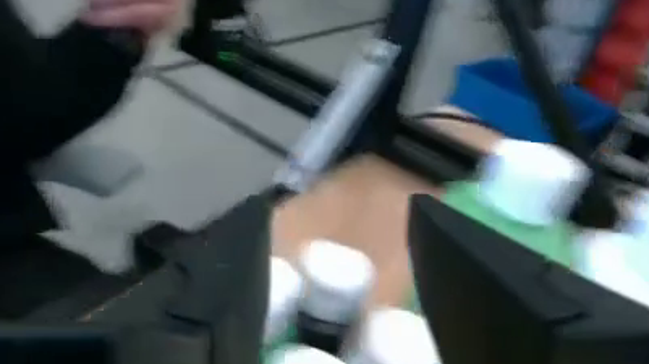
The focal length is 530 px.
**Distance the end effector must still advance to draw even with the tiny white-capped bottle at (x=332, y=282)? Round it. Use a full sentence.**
For the fingertips to be even with the tiny white-capped bottle at (x=332, y=282), the arm must advance 8 centimeters.

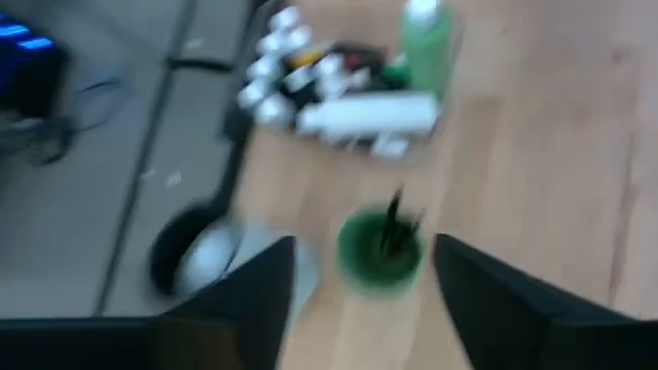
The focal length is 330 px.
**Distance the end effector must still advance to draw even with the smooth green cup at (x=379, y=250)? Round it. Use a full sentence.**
For the fingertips to be even with the smooth green cup at (x=379, y=250), the arm must advance 20 centimeters.

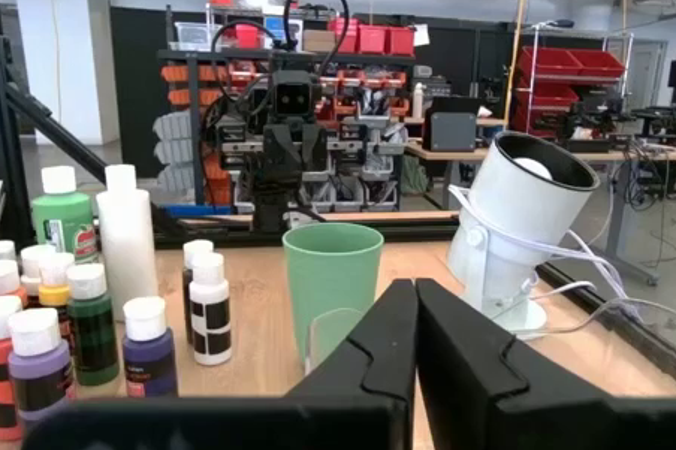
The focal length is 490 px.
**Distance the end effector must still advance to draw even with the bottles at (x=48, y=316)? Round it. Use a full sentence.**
For the fingertips to be even with the bottles at (x=48, y=316), the arm must advance 18 centimeters.

